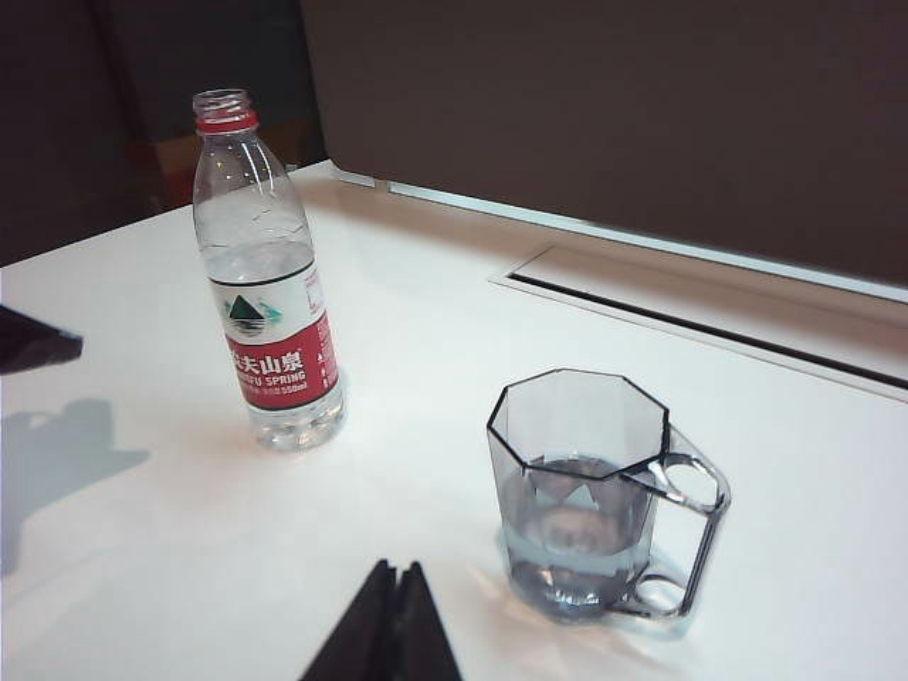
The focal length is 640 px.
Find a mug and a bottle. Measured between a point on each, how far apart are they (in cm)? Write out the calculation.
Mug: pixel (588, 450), depth ≈ 33.9 cm
Bottle: pixel (253, 237), depth ≈ 36.1 cm
Offset across the image ≈ 21.6 cm
Depth offset = 36.1 - 33.9 = 2.2 cm
Distance = sqrt(offset across the image^2 + depth offset^2) = sqrt(21.6^2 + 2.2^2) = 21.7 cm
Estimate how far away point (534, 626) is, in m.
0.32
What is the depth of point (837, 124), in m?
0.53
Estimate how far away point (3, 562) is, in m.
0.37
